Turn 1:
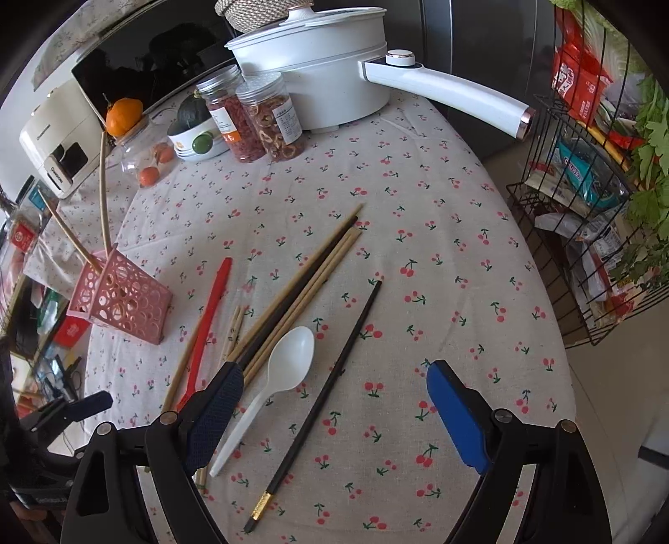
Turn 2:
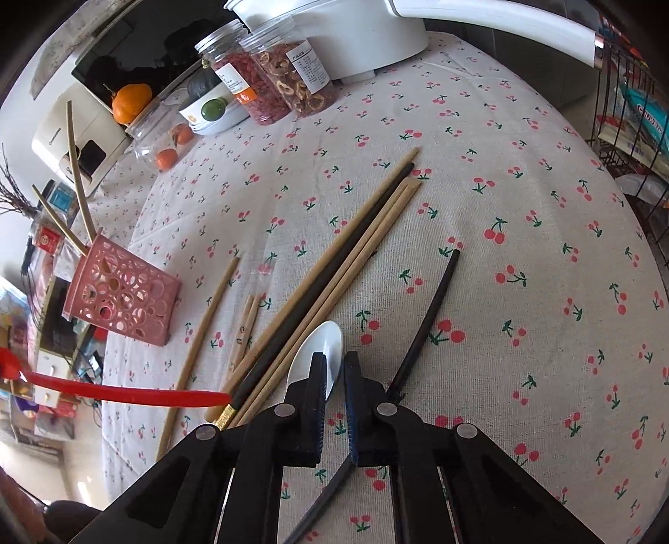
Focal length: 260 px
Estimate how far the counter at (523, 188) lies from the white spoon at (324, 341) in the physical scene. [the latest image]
15.3 cm.
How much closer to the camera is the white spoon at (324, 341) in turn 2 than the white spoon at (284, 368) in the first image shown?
6.5 cm.
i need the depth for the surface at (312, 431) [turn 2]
7.4 cm.
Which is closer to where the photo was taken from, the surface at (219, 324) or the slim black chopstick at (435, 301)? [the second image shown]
The slim black chopstick at (435, 301).
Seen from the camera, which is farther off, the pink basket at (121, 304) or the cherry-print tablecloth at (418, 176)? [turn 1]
The cherry-print tablecloth.
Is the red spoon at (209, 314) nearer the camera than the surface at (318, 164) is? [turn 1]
Yes.
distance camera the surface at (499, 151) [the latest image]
13.5 cm.
